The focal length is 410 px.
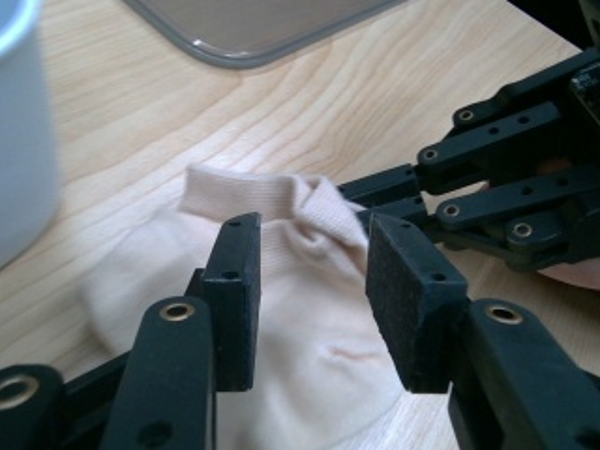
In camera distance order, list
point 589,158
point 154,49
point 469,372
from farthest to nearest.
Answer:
point 154,49 → point 589,158 → point 469,372

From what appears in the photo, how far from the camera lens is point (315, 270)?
0.125 m

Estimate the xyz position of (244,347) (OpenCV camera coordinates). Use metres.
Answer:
(-0.010, 0.021, 0.069)

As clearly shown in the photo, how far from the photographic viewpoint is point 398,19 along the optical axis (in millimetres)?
315

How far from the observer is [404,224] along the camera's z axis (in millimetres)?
89

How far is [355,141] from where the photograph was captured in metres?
0.219

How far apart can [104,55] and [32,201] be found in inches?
4.30

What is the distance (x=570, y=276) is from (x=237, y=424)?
0.123 metres

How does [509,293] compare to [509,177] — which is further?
[509,293]

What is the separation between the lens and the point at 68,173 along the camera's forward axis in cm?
15.2

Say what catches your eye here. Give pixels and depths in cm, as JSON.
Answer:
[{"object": "sock", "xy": [291, 310], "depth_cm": 12.0}]

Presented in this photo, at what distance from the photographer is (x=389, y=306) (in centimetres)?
8.2

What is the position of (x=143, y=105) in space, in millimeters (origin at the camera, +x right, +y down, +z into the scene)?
(-72, -55, 183)

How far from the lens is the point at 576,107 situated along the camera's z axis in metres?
0.143

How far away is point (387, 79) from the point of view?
263 mm

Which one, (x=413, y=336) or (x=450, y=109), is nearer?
(x=413, y=336)

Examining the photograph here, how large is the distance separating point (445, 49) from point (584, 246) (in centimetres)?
23.4

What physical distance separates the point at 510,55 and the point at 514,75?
0.032 m
